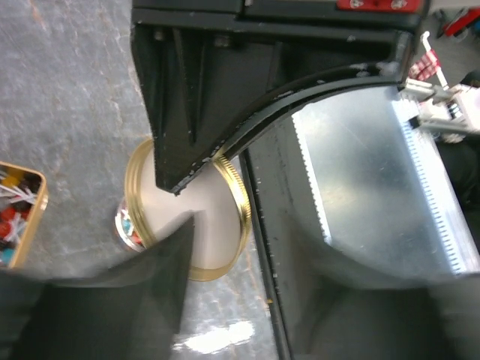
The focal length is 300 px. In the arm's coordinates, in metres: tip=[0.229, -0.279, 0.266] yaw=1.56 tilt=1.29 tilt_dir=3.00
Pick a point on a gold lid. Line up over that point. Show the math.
Gold lid: pixel (241, 191)
Spot straight below the gripper: (241, 217)
Error right in the image ≈ -0.003 m
Error up in the image ≈ 0.011 m
Image right, in the arm's axes = (cos(yaw), sin(yaw)) = (cos(1.56), sin(1.56)) = (0.011, 1.000)
Image up, in the arm's axes = (-sin(yaw), cos(yaw)) = (-1.000, 0.011)
Move = error right * image right + error up * image up = -0.003 * (0.011, 1.000) + 0.011 * (-1.000, 0.011) = (-0.011, -0.003) m
Goal = tip + move = (0.229, -0.279) + (-0.011, -0.003) = (0.218, -0.282) m
Distance to move = sqrt((-0.011)^2 + (-0.003)^2) = 0.011 m
Lined up to begin with (within 0.02 m)? 0.011 < 0.02, so yes
